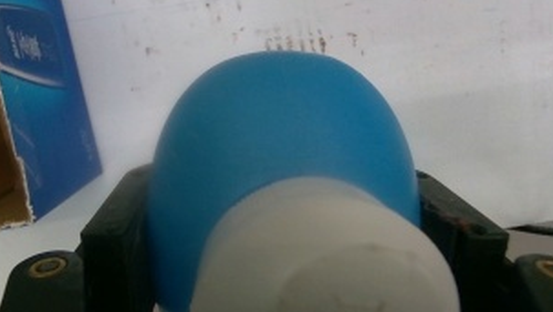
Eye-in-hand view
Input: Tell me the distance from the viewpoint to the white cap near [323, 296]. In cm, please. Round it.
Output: 5
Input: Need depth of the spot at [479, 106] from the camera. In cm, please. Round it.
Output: 48
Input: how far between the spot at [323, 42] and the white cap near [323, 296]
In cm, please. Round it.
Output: 41
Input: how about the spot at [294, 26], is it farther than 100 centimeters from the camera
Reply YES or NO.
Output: NO
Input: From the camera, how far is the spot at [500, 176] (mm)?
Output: 507
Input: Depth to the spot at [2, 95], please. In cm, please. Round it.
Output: 24
